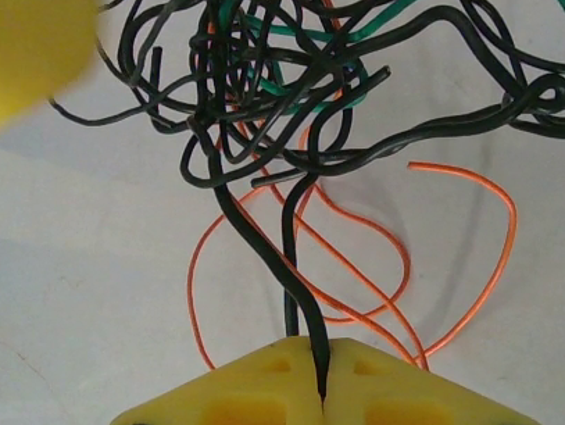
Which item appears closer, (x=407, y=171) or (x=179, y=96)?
(x=407, y=171)

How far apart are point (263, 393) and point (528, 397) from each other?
10.2 cm

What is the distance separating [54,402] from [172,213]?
116 millimetres

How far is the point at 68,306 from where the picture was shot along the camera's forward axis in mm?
292

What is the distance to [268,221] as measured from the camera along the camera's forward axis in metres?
0.21

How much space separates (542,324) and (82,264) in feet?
0.74

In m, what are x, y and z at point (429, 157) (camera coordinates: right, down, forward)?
(0.048, -0.018, 0.176)

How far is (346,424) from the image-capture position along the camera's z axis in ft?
0.22

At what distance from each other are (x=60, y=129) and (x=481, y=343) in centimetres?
27.6

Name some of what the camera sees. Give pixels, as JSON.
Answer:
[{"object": "black cable", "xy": [249, 238]}]

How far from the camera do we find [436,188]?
0.566 ft

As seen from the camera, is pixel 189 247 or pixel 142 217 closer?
pixel 189 247

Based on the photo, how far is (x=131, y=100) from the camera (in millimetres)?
293

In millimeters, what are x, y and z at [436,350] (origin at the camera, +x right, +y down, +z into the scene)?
(46, 41, 163)

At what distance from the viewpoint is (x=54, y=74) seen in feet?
0.22

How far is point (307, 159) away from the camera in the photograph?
0.428 feet

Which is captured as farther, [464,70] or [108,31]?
[108,31]

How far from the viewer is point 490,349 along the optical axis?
0.15 meters
